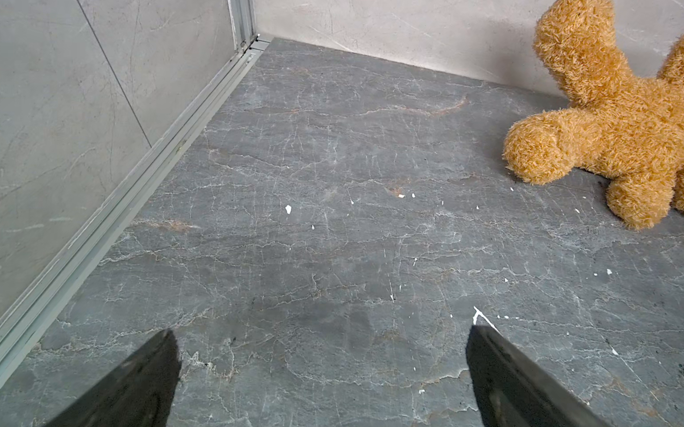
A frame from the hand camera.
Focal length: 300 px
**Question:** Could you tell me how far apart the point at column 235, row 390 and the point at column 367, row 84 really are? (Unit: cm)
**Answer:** approximately 40.3 cm

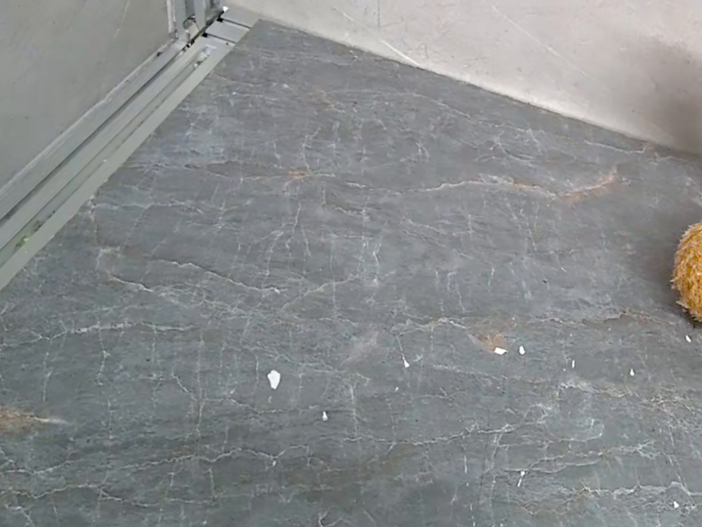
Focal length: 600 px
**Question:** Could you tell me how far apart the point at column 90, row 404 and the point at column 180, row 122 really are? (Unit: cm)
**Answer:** approximately 21.5 cm

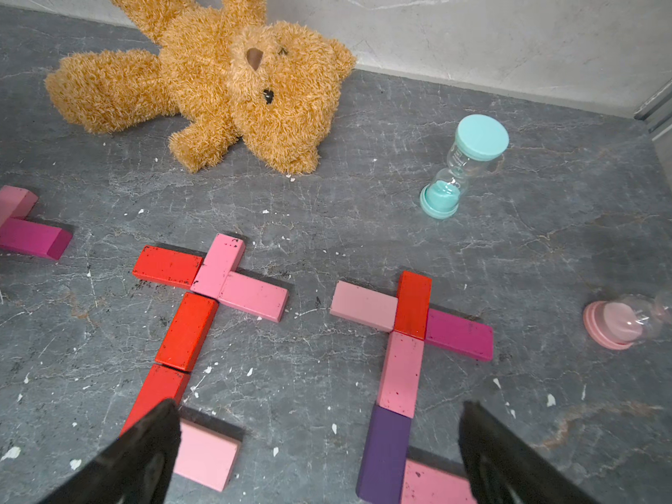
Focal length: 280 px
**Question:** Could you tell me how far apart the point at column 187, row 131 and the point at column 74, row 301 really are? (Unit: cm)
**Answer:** approximately 19.6 cm

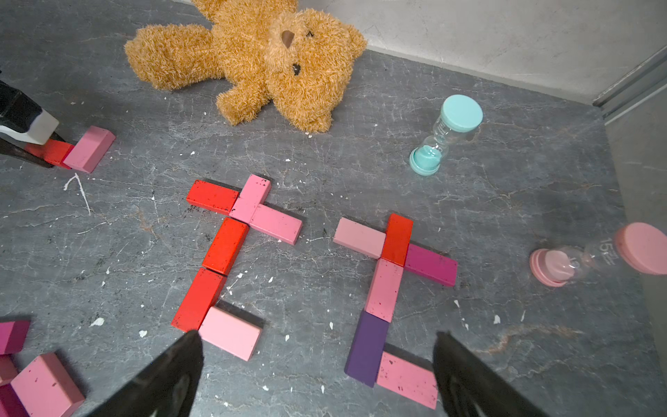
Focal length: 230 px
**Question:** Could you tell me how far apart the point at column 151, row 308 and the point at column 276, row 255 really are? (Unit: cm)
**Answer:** approximately 14.6 cm

